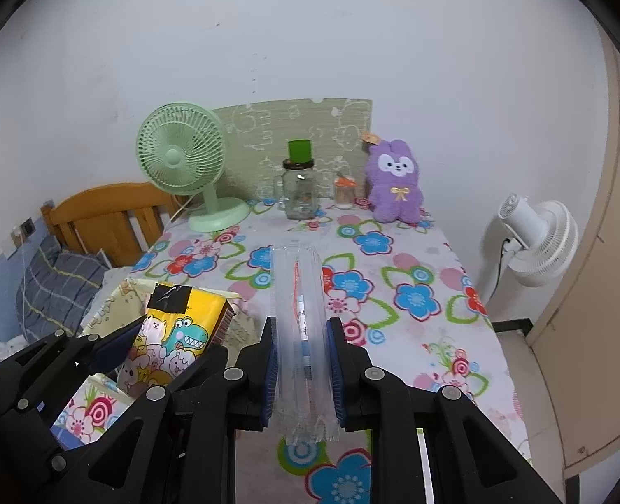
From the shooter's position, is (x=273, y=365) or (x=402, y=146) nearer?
(x=273, y=365)

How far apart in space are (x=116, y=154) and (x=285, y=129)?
604mm

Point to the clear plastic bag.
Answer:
(301, 330)

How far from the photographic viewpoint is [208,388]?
0.07 meters

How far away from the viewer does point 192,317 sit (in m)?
0.12

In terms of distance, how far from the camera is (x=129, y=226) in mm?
794

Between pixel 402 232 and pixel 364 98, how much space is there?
357 millimetres

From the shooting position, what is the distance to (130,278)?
0.971 ft

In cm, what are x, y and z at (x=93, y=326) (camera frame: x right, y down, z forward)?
(-27.8, 9.3, 22.6)

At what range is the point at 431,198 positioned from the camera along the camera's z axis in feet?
2.28

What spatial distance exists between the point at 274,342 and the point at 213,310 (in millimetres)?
42

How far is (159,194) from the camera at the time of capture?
698 millimetres

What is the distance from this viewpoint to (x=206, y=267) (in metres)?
0.47

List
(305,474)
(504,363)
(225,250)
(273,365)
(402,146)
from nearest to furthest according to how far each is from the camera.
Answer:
(273,365) < (305,474) < (504,363) < (225,250) < (402,146)

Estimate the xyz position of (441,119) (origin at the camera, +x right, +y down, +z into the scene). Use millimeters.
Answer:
(362, -364, 558)

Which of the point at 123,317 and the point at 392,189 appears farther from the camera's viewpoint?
the point at 392,189

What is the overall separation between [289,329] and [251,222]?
1.743 ft

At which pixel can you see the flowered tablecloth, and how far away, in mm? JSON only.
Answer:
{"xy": [420, 304], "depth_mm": 370}

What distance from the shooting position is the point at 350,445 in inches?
8.21
